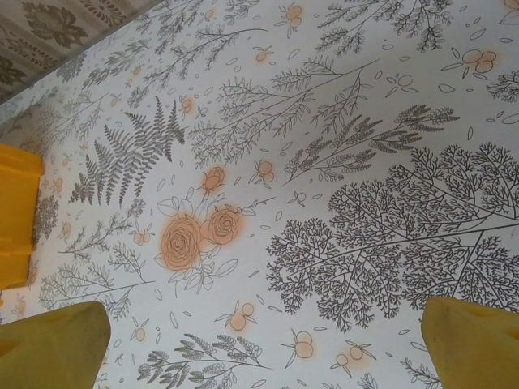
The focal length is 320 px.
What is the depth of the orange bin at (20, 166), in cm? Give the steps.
True span ≈ 14.6 cm
Edge pixels: (21, 151), (21, 284)
Span in pixels = 284 - 151 = 133 px
Depth = focal length · true span / span in pixels = 320 · 14.6 / 133 = 35.1 cm
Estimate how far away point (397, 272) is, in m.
0.17
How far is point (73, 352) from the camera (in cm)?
7.8
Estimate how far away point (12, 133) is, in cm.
43.1
